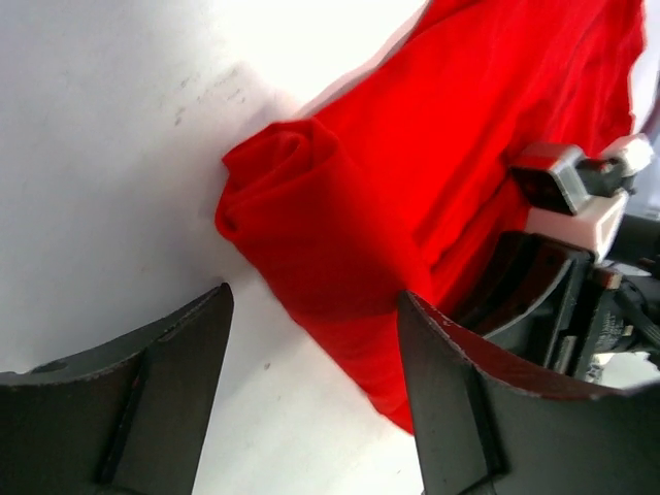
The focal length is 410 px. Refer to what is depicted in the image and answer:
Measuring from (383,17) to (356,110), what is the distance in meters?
0.042

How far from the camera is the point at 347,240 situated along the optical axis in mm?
139

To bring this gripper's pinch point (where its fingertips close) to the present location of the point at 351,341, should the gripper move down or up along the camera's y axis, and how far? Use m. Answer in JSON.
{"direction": "down", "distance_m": 0.022}

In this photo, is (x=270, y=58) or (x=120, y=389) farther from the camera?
(x=270, y=58)

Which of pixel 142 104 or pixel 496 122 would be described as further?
pixel 496 122

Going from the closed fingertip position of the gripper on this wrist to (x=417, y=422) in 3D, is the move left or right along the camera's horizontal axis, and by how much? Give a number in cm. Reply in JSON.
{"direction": "right", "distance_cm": 3.2}

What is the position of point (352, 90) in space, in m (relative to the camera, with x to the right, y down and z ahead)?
(0.010, -0.065, 0.165)

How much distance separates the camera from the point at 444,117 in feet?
0.668

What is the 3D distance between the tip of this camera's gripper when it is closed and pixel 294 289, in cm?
1.0

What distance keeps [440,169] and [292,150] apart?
0.381 ft

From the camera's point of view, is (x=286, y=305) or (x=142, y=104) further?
(x=286, y=305)

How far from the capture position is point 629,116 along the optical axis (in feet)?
1.269

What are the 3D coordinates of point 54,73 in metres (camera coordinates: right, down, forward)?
(-0.067, -0.043, 0.098)

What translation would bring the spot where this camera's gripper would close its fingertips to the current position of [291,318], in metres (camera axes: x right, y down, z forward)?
(-0.011, 0.013, 0.034)

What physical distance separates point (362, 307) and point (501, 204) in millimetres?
167

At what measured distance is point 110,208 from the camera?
0.116m

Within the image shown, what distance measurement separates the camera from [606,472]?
4.3cm

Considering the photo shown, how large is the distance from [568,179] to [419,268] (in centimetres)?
13.4

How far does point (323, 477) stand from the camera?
0.244 m

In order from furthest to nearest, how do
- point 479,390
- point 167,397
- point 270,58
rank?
point 270,58, point 167,397, point 479,390

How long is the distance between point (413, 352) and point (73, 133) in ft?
0.371

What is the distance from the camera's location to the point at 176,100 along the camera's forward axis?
0.120 metres

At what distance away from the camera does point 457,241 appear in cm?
26.0

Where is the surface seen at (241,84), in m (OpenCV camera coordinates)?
(-0.029, -0.055, 0.133)

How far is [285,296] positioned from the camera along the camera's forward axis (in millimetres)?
160

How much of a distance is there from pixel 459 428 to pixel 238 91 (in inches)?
4.61

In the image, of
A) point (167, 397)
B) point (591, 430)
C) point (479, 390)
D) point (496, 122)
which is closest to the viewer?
point (591, 430)
